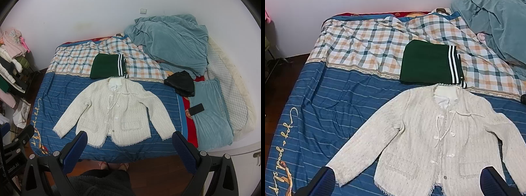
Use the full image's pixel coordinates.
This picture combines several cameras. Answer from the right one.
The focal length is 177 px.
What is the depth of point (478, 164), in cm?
66.8
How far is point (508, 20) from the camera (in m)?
0.790
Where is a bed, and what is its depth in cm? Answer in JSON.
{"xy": [347, 99], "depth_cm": 84.5}
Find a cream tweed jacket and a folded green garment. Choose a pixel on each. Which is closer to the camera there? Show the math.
Cream tweed jacket: at (443, 145), depth ≈ 72.1 cm
Folded green garment: at (428, 63), depth ≈ 88.3 cm
Comparison: 72.1 < 88.3
Closer to the camera: cream tweed jacket
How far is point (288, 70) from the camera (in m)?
1.638
